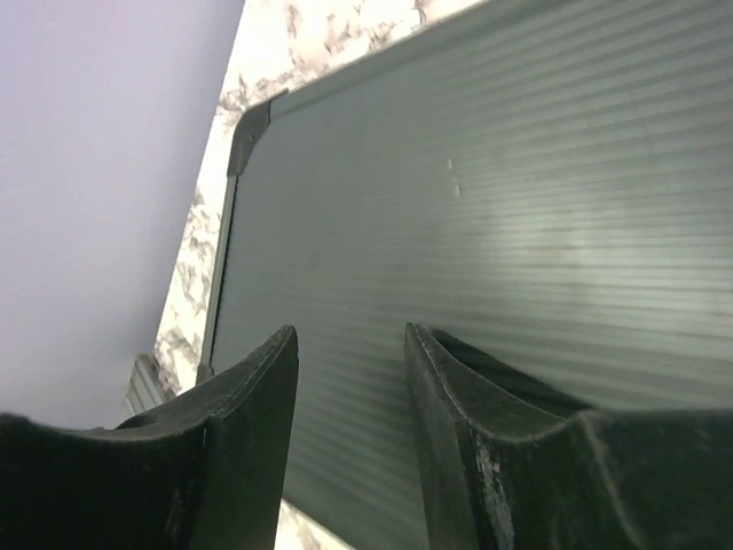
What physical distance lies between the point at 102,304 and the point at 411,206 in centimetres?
56.4

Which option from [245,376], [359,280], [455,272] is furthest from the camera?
[359,280]

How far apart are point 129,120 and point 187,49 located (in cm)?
11.0

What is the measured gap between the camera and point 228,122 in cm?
51.5

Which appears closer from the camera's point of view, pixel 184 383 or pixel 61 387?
pixel 184 383

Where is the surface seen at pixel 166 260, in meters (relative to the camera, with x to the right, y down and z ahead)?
(-0.280, -0.024, 0.616)

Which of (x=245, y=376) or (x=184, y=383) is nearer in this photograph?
(x=245, y=376)

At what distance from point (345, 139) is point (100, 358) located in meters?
0.578

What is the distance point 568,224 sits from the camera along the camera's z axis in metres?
0.126

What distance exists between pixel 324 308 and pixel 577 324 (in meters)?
0.102

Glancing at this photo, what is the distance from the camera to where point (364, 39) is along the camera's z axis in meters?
0.350

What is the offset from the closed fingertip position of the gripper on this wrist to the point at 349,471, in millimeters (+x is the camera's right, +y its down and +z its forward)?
(-2, 52, 16)

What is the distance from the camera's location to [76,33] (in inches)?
18.54

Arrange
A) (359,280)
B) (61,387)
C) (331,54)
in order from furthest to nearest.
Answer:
(61,387)
(331,54)
(359,280)

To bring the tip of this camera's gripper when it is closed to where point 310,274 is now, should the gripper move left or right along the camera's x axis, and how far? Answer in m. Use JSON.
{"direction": "left", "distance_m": 0.020}

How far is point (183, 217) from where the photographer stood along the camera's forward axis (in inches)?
23.87

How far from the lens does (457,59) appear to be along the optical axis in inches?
6.39

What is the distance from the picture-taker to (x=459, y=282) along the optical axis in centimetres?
14.7

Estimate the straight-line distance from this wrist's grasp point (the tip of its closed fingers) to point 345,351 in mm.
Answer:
30

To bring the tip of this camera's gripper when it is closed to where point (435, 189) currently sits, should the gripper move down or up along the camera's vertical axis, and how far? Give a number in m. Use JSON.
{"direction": "up", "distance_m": 0.051}

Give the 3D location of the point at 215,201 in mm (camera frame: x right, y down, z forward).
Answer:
(-178, -89, 517)

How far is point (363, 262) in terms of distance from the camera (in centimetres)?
17.7

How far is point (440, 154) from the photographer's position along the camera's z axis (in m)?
0.160

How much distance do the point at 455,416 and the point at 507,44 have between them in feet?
0.427

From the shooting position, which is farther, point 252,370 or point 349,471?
point 349,471

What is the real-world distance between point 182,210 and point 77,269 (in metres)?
0.147

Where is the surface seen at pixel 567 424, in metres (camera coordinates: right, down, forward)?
(0.016, 0.012, 0.036)
